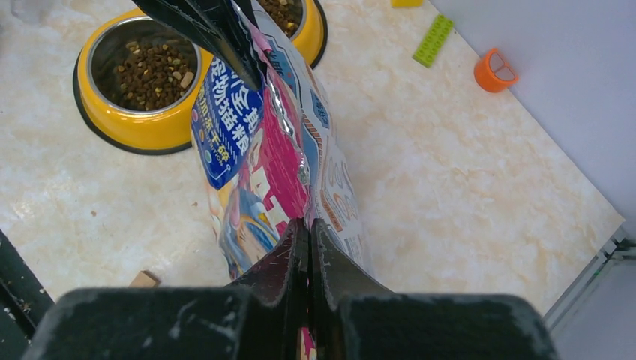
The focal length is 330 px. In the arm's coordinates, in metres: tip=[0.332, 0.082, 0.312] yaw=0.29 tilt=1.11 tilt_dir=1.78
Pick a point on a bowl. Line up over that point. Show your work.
Bowl: at (146, 133)
Where the gripper would land: (276, 249)
Offset right in the image ≈ -0.172 m
Offset up in the image ≈ 0.142 m
Image right, in the arm's axes = (cos(yaw), sin(yaw)) = (cos(0.29), sin(0.29)) = (0.958, 0.286)
Image up, in the arm's axes = (-sin(yaw), cos(yaw)) = (-0.286, 0.958)
Move = offset right × image right + offset up × image up = -0.172 × (0.958, 0.286) + 0.142 × (-0.286, 0.958) = (-0.205, 0.087) m
Target = tip + move = (0.332, 0.082) + (-0.205, 0.087) = (0.127, 0.169) m
Distance to move = √((-0.205)² + 0.087²) = 0.223 m
Already lined up (within 0.02 m)? 0.223 ≥ 0.02, so no
